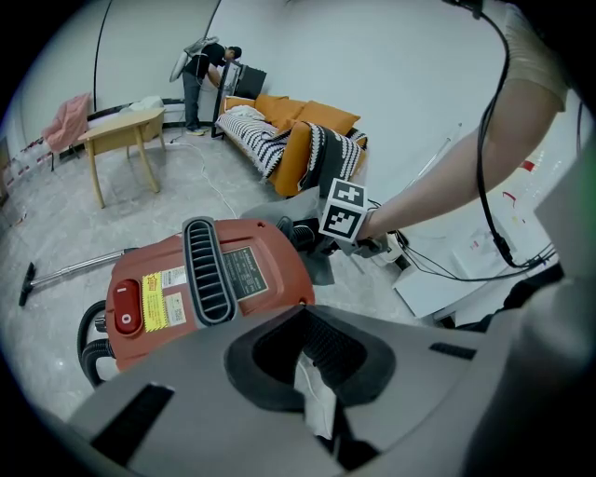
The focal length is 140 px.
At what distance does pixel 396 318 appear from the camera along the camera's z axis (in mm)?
681

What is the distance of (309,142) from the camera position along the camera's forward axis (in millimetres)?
581

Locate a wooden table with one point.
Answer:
(122, 125)

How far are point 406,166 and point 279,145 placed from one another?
876 mm

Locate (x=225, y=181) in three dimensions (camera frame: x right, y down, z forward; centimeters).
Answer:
(-56.4, -43.2, 95.9)

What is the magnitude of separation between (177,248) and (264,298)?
0.12m

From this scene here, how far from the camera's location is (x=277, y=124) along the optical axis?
110.5 cm

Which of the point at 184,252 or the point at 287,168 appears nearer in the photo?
the point at 184,252

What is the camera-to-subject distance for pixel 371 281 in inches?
31.92

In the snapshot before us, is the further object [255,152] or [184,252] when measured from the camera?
[255,152]

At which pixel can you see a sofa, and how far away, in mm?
(298, 131), 548 mm

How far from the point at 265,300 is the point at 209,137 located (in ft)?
7.59

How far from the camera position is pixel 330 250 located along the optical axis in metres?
0.30

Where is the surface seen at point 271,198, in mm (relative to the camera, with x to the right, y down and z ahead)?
(-210, -286, 1003)

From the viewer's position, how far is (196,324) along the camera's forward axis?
0.258 feet

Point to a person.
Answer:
(205, 69)

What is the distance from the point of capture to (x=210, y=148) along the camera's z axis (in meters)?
1.27

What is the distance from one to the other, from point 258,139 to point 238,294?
96.6 centimetres

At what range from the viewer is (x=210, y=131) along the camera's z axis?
1.65 meters

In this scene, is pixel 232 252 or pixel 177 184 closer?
pixel 232 252
